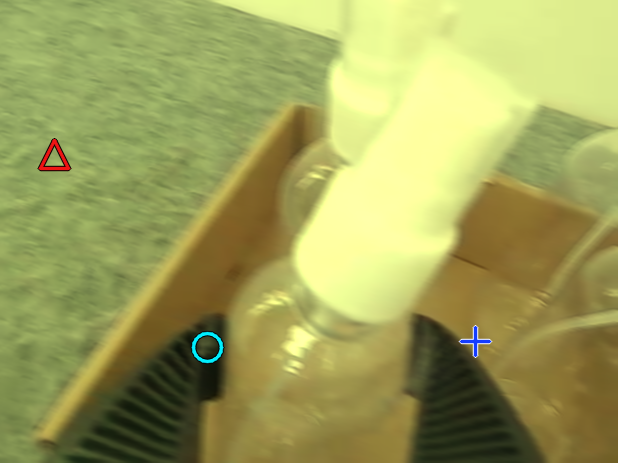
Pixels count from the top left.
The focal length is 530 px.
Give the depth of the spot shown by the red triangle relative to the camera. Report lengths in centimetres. 26.4 cm
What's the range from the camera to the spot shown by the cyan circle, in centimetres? 12.2 cm
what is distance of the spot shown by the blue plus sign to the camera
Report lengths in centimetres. 24.4 cm
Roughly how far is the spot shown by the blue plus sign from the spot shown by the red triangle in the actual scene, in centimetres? 22.1 cm
